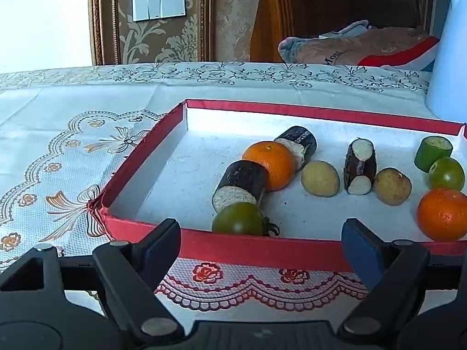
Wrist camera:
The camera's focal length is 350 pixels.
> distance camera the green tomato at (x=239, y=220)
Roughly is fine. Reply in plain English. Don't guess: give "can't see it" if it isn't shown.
The distance from the camera to the green tomato at (x=239, y=220) is 8 inches.
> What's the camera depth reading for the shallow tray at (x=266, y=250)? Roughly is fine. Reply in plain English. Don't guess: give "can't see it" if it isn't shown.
The shallow tray at (x=266, y=250) lies at roughly 8 inches from the camera.
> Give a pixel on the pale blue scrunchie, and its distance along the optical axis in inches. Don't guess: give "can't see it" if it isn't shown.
can't see it
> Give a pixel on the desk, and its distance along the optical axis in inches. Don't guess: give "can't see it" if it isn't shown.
(x=11, y=149), 12 inches
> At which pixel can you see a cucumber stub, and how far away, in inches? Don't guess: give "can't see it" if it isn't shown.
(x=433, y=153), 12 inches
